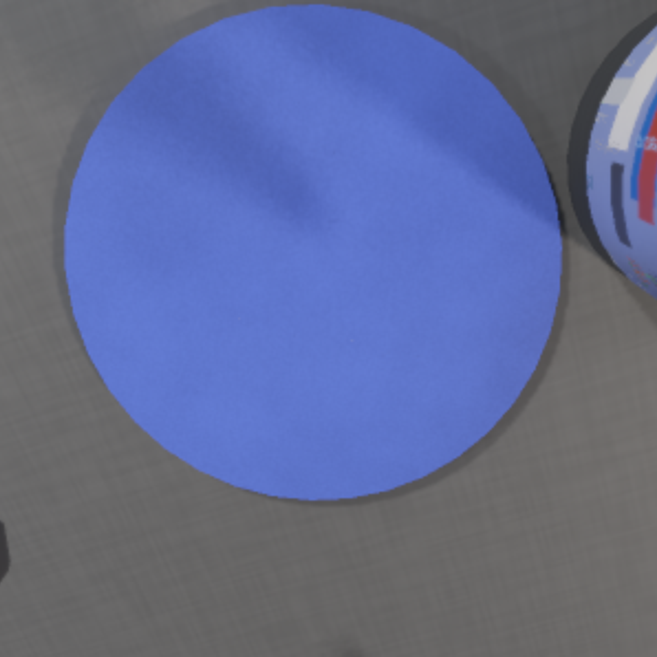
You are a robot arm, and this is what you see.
Q1. How far does the hand have to reach forward to get level with the coaster at (314, 252)? Tell me briefly.
A1. 63 mm.

Q2. What planar move lines the claw up with the coaster at (314, 252), no forward motion? Tell me briefly.
A2. Approximately 7 mm to the left and 31 mm up.

Q3. How far away does the point at (371, 494) sit from the point where this was shot? Tell me briefly.
A3. About 188 mm.

Q4. Could you work out how far sideways the hand must move to line up with the point at (371, 494)? Answer in a sentence.
A4. I'd say 5 mm to the right.

